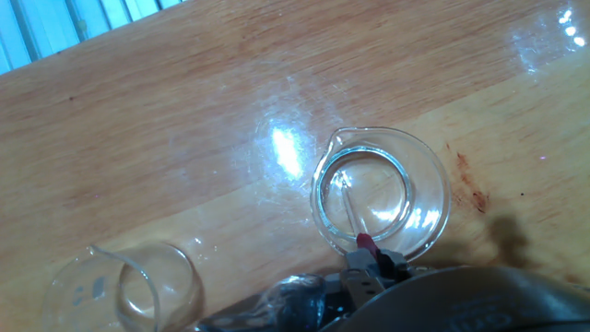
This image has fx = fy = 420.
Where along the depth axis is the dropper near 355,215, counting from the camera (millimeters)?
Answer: Approx. 335 millimeters.
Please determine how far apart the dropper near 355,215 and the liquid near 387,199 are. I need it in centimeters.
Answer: Approx. 2.9 centimeters.
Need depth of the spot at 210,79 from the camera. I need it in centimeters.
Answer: Approx. 34.9 centimeters.
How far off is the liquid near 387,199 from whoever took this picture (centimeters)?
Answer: Approx. 33.5 centimeters.
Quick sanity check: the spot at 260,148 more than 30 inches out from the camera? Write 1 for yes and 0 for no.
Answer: 0
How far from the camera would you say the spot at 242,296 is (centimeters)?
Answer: Approx. 33.7 centimeters.
